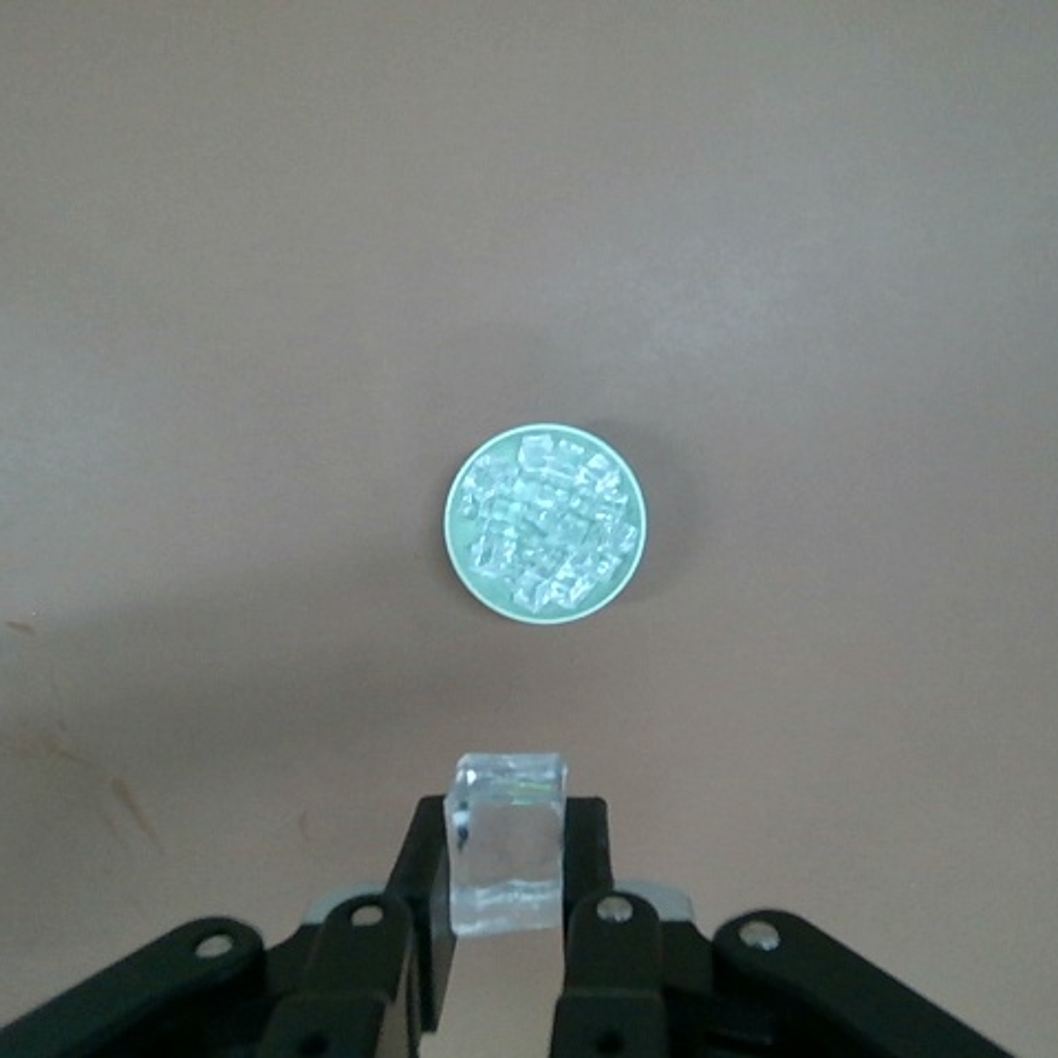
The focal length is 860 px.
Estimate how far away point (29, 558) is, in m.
0.631
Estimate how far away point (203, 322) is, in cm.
60.3
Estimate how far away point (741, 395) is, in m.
0.605
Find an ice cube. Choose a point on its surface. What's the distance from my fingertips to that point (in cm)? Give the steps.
Where the fingertips would meet: at (510, 843), depth ≈ 16.4 cm
Ice cube: at (510, 871), depth ≈ 14.7 cm
Forward = object depth − fingertip depth = 14.7 − 16.4 = -1.7 cm
Right of the fingertips ≈ 0.1 cm
Down from the fingertips ≈ -0.1 cm
Total distance = √(forward² + right² + down²) = √((-1.7)² + 0.1² + (-0.1)²) = 1.7 cm
